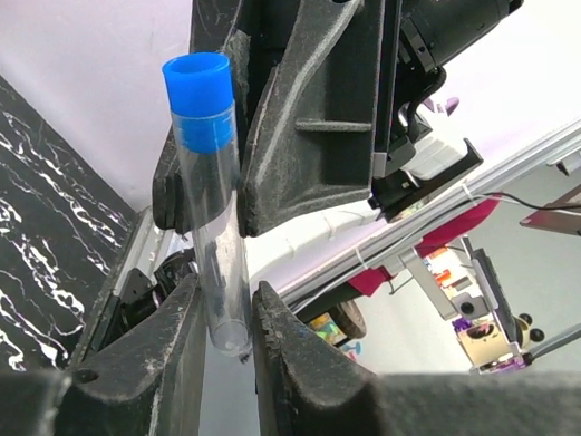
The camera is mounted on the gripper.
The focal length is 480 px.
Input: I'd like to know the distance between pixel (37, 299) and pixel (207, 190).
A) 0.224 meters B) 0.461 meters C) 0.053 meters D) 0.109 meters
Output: B
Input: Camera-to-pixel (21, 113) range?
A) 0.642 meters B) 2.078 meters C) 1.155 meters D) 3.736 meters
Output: A
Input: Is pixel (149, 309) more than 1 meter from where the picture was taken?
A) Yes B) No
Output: B
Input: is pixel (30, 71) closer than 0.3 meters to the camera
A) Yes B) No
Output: B
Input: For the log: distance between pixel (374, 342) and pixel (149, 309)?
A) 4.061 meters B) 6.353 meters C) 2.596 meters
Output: C
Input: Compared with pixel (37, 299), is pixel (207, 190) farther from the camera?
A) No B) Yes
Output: A
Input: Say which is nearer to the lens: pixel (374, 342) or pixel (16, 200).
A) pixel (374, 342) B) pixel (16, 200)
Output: B
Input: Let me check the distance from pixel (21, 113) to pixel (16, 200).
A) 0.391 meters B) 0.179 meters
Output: B
